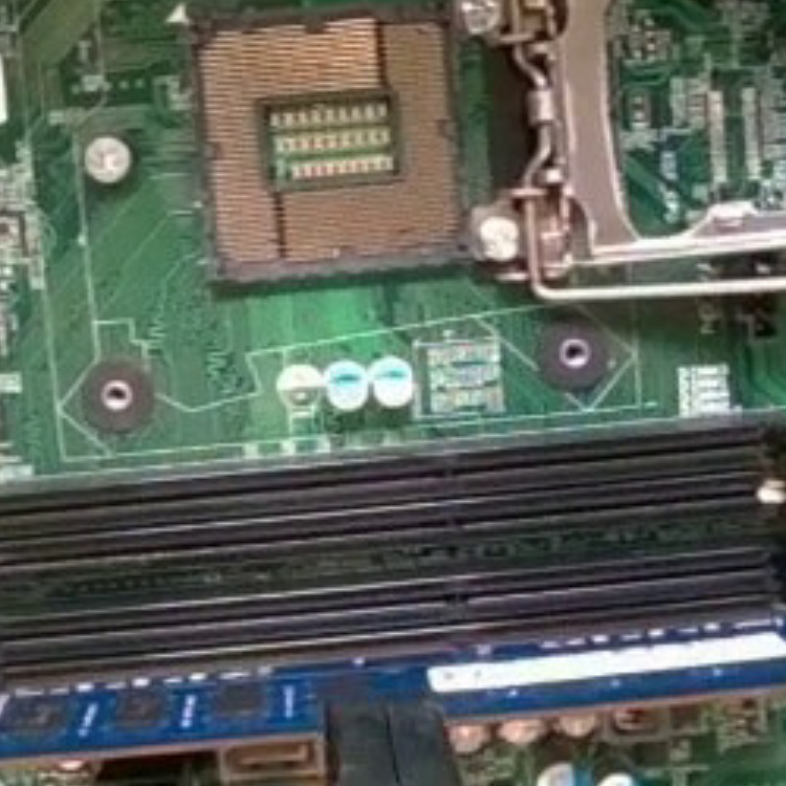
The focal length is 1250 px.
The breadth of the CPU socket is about 4.0 cm.
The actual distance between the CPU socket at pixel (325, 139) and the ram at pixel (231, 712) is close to 9.0 cm.
